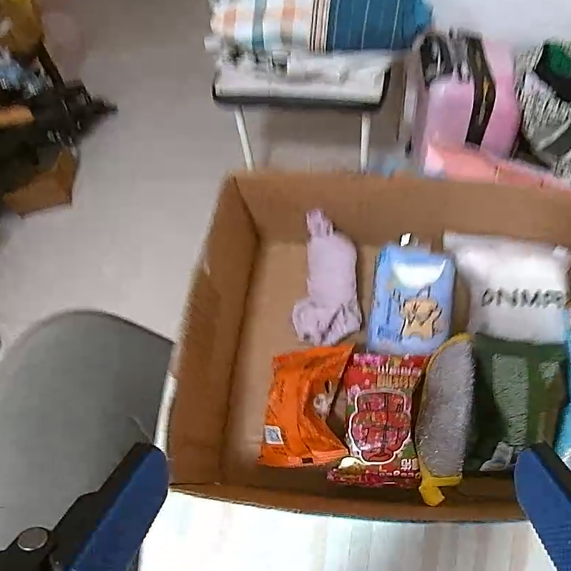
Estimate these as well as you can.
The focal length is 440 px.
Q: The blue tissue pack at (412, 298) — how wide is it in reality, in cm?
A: Around 7 cm across.
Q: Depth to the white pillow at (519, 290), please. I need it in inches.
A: Close to 14 in.
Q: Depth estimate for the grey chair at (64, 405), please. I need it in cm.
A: Somewhere near 33 cm.
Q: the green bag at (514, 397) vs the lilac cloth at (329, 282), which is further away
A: The lilac cloth is the farther one.
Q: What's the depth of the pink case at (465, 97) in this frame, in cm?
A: Its depth is about 87 cm.
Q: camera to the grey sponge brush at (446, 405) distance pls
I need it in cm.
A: About 34 cm.
